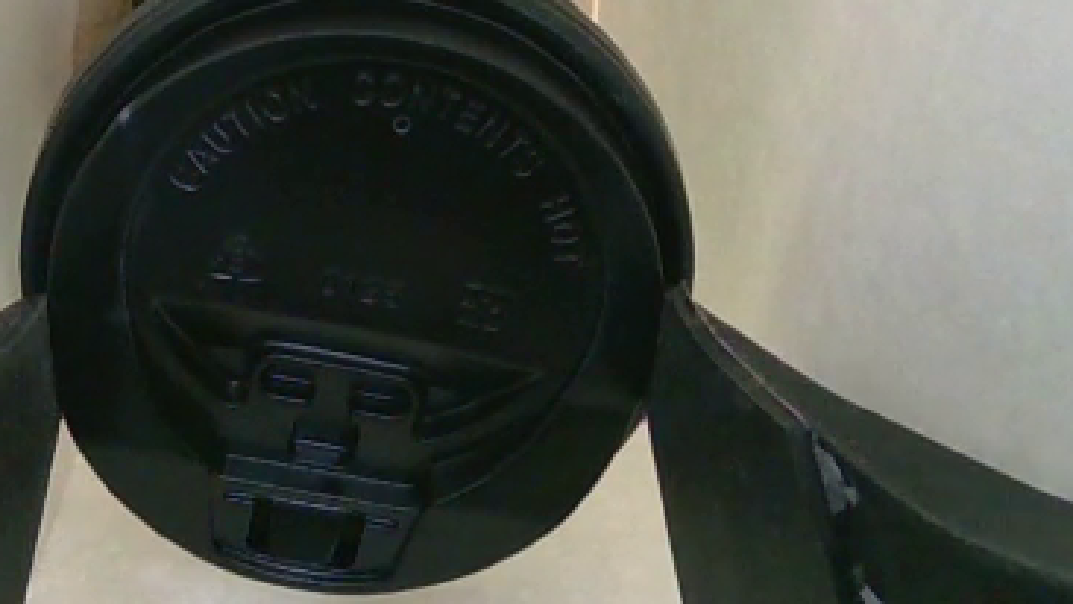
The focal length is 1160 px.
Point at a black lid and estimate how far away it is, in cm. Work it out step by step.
Position in the image: (356, 238)
Opposite edges: (24, 265), (690, 265)
Size in the image = 690 − 24 = 666 px
Real size ≈ 8.2 cm
Distance from the camera = focal length × real size ÷ size in the image = 1160 × 8.2 ÷ 666 = 14.3 cm
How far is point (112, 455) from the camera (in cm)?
15.0
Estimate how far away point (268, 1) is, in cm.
13.5
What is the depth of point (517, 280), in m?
0.141
